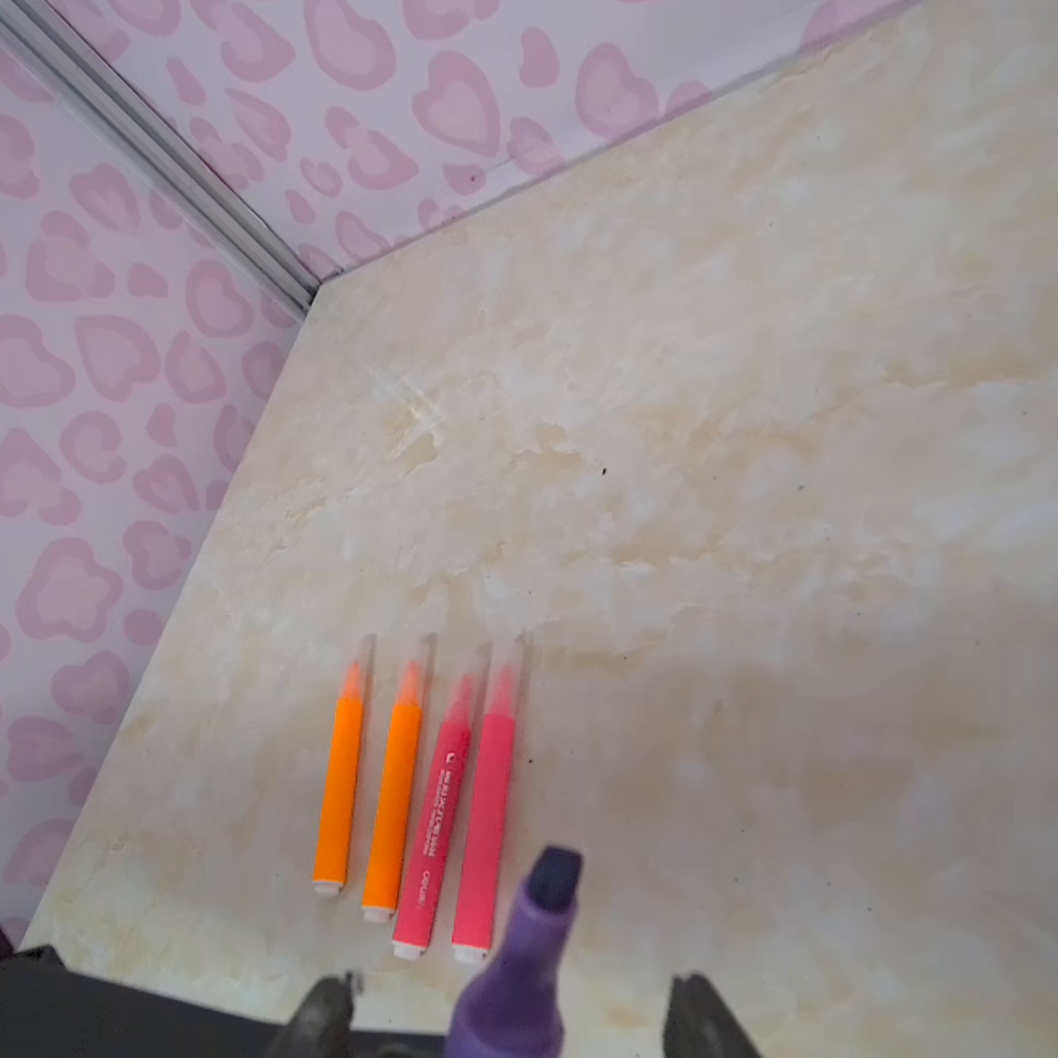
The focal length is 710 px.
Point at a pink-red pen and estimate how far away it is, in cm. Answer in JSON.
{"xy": [451, 746], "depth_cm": 33.6}
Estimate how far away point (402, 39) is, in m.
0.510
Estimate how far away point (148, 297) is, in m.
0.677
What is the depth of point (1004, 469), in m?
0.245
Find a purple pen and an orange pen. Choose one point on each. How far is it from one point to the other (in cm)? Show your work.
Purple pen: at (507, 1030), depth: about 9.0 cm
Orange pen: at (339, 794), depth: about 37.1 cm
Offset in the image plane: about 9.5 cm
Depth offset = 37.1 - 9.0 = 28.1 cm
Distance = sqrt(offset in the image plane^2 + depth offset^2) = sqrt(9.5^2 + 28.1^2) = 29.7 cm
